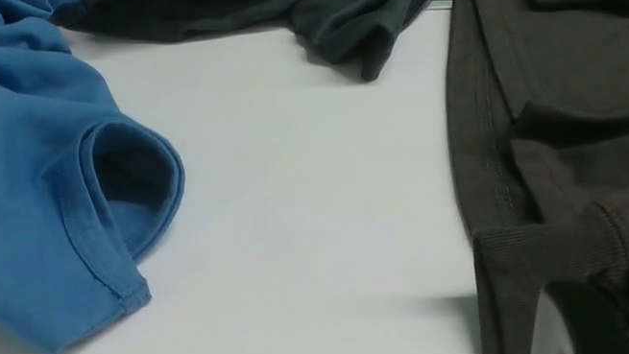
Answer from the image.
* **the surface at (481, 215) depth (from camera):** 15.5 inches.
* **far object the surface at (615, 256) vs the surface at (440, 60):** The surface at (440, 60).
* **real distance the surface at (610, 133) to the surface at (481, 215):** 3.5 inches.
